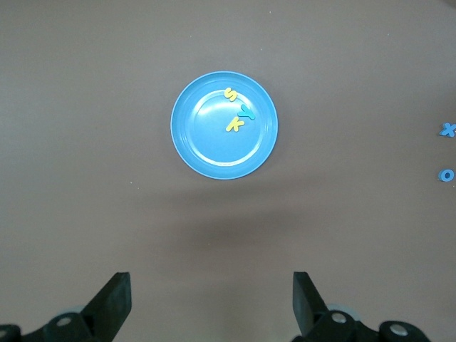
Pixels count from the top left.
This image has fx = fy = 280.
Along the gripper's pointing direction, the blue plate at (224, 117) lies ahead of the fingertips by 37.0 cm.
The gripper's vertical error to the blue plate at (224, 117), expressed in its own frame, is 13.6 cm up.
